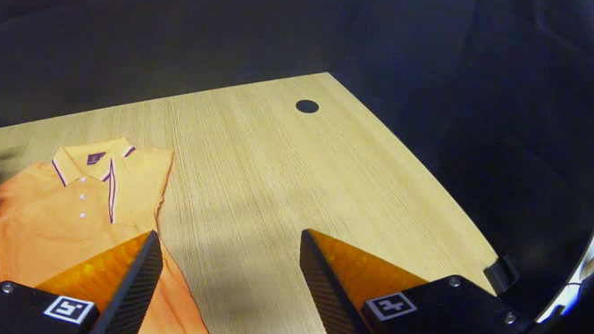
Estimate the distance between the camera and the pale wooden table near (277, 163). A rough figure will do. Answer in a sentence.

Its depth is about 47 centimetres.

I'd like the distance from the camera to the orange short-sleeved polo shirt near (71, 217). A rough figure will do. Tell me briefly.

Roughly 36 centimetres from the viewpoint.

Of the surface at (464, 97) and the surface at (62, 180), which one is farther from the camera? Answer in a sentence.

The surface at (464, 97) is more distant.

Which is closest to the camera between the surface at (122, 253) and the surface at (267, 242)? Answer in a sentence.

It's the surface at (122, 253).

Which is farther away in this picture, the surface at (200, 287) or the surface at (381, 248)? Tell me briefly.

The surface at (381, 248), by depth.

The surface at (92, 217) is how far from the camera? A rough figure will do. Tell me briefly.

Around 37 centimetres.

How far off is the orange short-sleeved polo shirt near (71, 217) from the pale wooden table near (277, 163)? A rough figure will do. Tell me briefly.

About 36 centimetres, straight-line.

